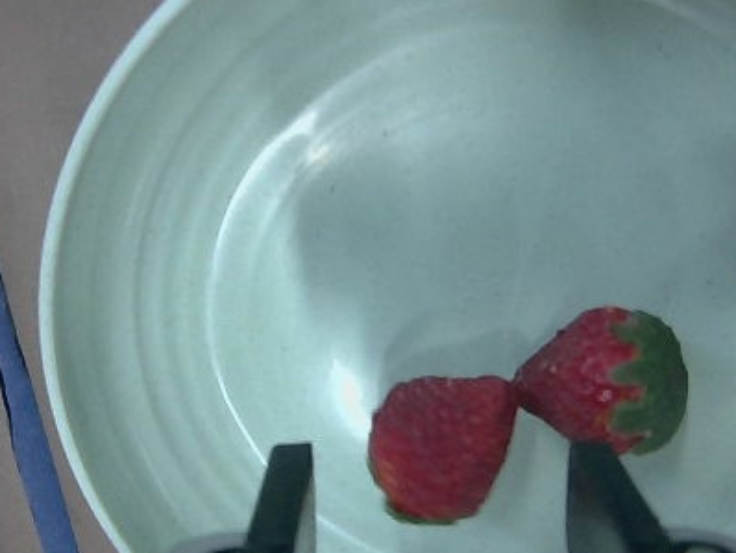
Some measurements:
[INFO] Euclidean distance to the plate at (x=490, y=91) from fingertips: 8 centimeters.
